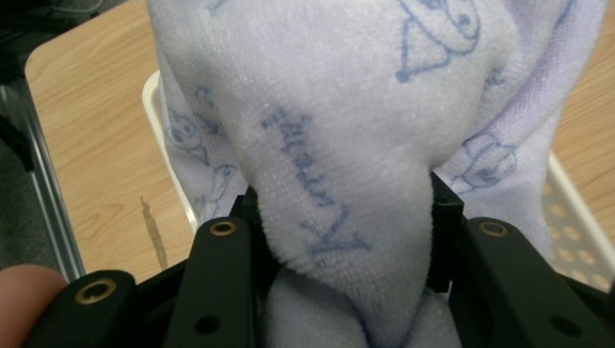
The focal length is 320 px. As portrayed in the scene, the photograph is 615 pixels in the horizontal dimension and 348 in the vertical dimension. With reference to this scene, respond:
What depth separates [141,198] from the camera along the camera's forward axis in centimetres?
29.1

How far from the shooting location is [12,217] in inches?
38.68

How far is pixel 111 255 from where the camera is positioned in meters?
0.29

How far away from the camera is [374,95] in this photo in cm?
6.3

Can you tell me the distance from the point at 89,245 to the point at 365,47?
0.33m

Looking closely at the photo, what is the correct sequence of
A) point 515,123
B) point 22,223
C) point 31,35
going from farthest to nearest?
point 31,35 > point 22,223 > point 515,123

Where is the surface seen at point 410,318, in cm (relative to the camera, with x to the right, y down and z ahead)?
(2.3, 3.2, 7.0)

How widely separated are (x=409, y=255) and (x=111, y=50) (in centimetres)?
36.2

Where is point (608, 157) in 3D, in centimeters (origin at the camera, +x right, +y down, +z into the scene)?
(24.1, -1.3, 25.1)

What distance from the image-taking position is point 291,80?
0.208 feet

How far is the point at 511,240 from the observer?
6.9 cm

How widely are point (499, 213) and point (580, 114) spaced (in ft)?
0.75

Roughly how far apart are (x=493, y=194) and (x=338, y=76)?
0.08m

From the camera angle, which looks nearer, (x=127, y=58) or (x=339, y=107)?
(x=339, y=107)

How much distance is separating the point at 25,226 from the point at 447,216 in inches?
50.74

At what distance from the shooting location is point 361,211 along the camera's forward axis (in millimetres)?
65

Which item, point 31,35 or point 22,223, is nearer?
point 22,223

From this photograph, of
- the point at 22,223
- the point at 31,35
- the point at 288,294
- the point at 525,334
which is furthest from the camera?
the point at 31,35

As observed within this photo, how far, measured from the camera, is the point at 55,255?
952 mm

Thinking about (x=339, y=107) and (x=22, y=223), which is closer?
(x=339, y=107)

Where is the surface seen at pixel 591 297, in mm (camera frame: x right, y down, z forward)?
(57, 25, 63)

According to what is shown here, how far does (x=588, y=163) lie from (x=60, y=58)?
0.50 meters

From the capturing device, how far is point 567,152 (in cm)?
25.5
